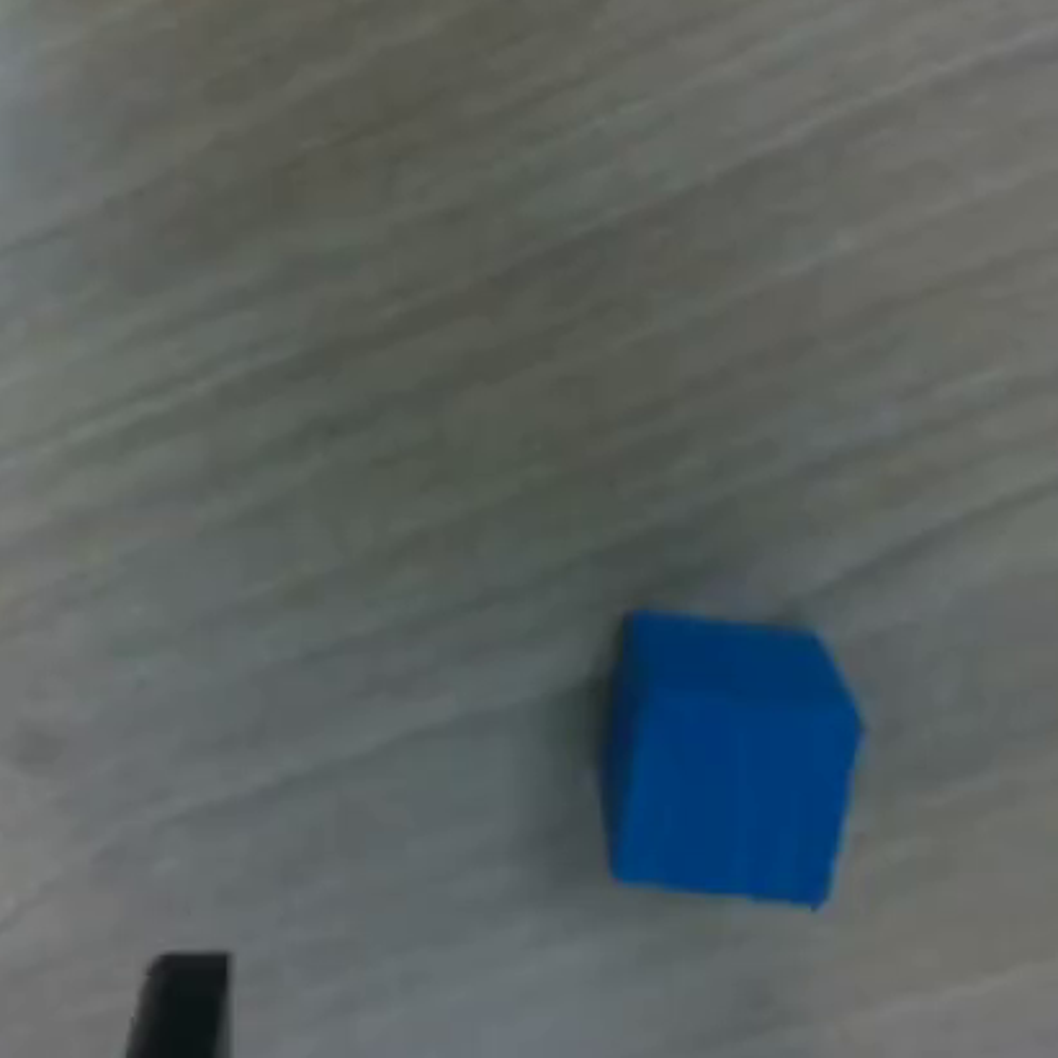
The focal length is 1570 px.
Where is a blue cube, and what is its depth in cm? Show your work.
Position in the image: (734, 734)
Endpoints: (713, 891), (749, 626)
Size in pixels = √((749 − 713)² + (891 − 626)²) = 267 px
Actual size ≈ 3.4 cm
Distance from the camera = focal length × actual size ÷ size in pixels = 1570 × 3.4 ÷ 267 = 20.0 cm
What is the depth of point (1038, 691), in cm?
20.7
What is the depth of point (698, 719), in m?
0.185
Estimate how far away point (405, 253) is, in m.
0.199
